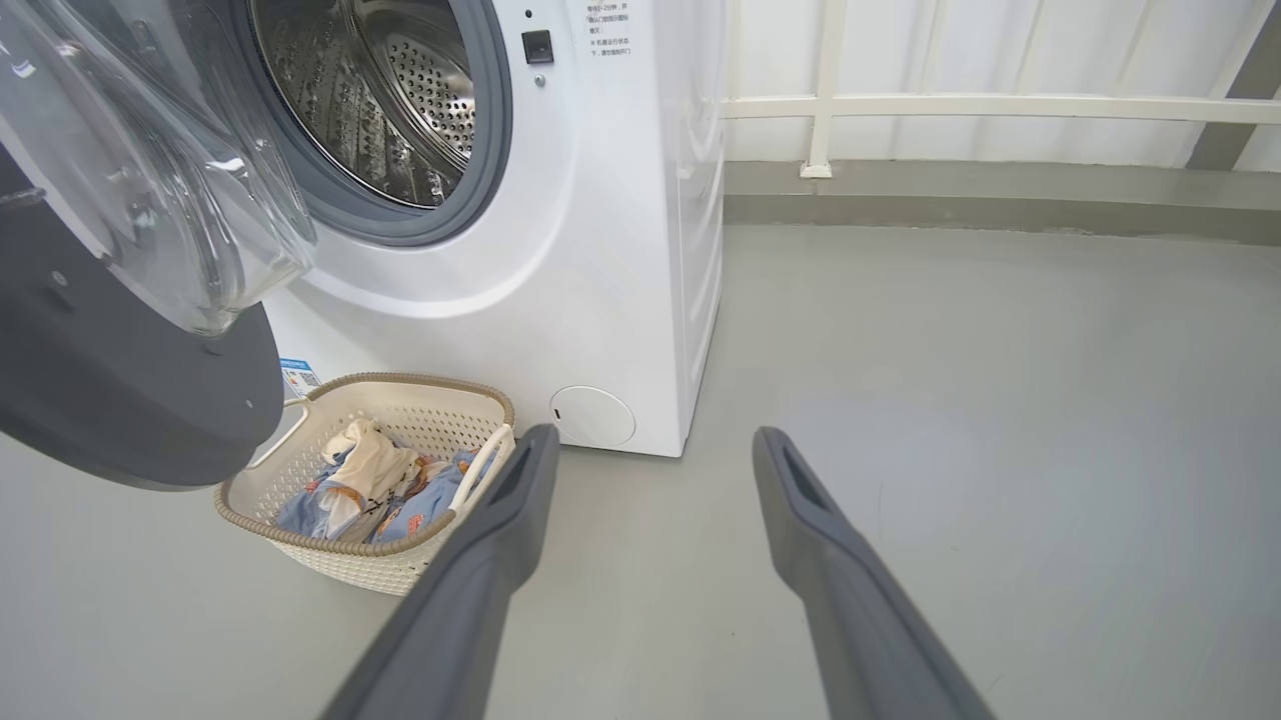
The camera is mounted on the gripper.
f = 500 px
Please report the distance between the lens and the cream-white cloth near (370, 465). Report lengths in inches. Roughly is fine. Around 21 in.
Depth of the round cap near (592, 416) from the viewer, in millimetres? Maybe 572 mm.
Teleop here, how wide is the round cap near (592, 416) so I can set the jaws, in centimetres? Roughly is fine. It's about 10 cm across.
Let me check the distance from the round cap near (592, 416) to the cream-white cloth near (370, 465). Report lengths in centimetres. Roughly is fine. About 25 cm.
